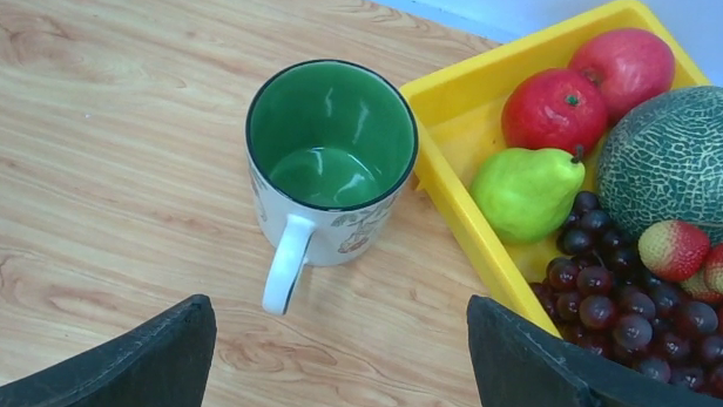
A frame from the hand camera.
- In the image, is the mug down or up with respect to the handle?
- Up
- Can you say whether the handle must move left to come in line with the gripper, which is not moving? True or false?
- False
